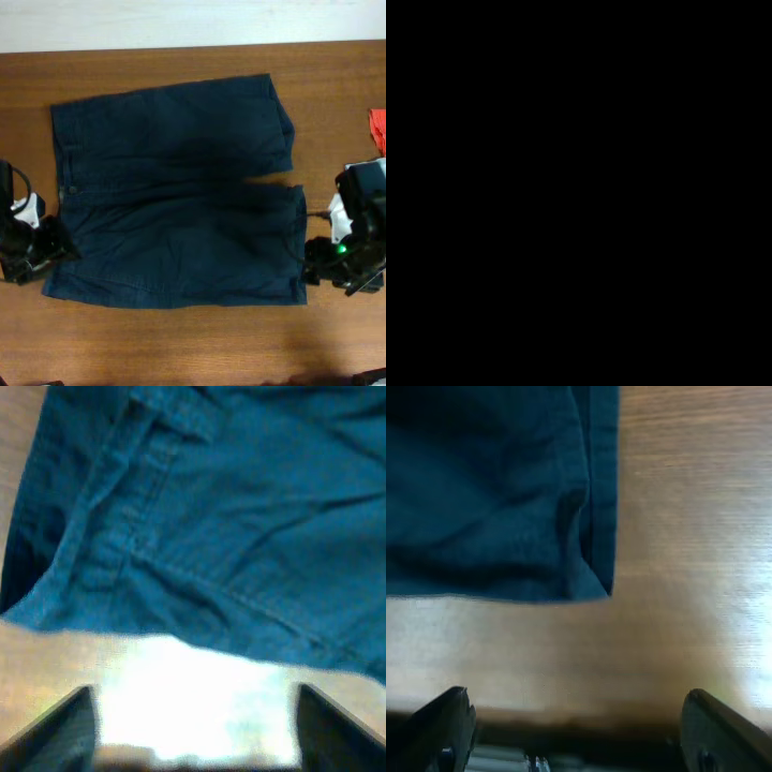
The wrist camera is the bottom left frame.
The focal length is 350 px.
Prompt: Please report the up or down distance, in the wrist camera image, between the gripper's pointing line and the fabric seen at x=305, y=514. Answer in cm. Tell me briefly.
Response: 2.6 centimeters up relative to the gripper axis.

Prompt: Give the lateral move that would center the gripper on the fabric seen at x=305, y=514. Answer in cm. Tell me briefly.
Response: Looks like 5.3 centimeters to the right.

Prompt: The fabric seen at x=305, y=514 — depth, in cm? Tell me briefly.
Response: Estimated at 17.0 centimeters.

